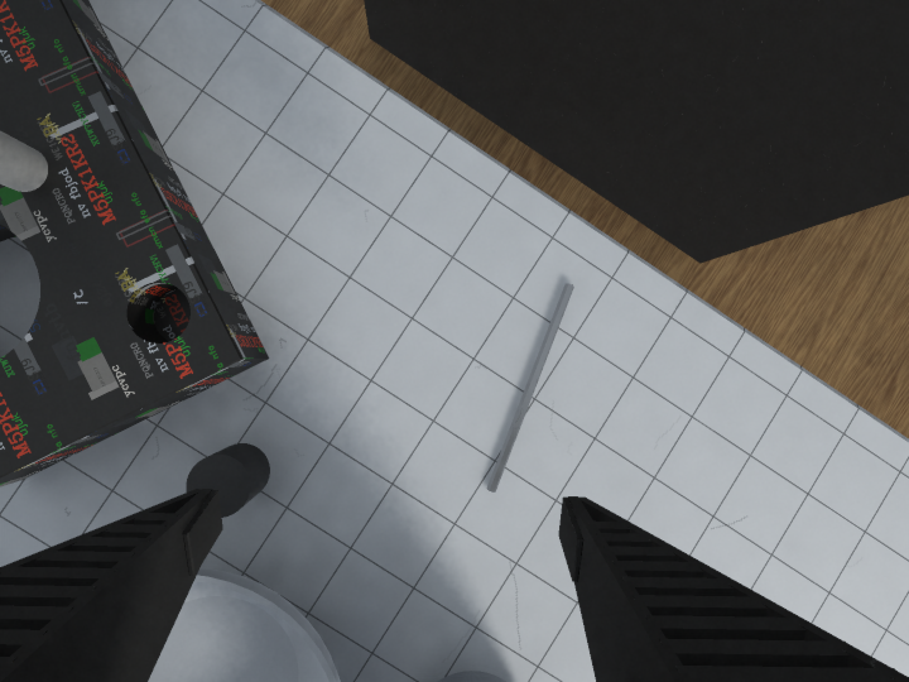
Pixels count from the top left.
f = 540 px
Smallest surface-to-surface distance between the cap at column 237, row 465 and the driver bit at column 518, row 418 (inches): 3.0
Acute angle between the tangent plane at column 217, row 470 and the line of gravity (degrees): 90
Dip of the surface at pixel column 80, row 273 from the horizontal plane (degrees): 0
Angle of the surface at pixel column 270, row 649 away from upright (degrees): 90
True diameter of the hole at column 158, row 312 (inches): 0.7
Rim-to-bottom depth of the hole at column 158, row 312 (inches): 0.6
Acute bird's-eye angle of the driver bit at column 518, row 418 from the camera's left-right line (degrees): 69
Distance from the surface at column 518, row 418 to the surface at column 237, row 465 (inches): 3.7
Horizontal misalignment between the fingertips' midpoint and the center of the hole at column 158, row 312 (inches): 3.3
